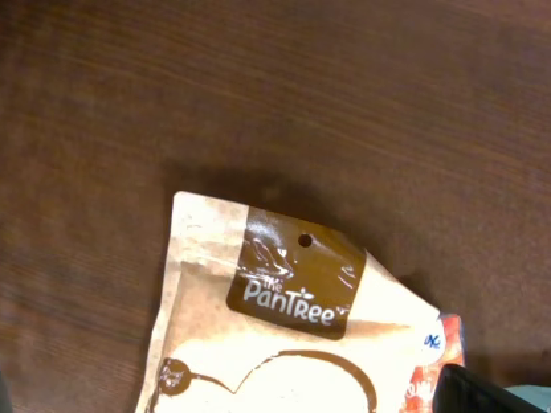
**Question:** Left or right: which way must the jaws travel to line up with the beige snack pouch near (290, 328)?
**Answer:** Right

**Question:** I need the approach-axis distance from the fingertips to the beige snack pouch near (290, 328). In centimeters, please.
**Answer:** 12.7 centimeters

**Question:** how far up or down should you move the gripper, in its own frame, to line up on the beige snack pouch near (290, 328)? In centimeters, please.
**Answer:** 8.2 centimeters down

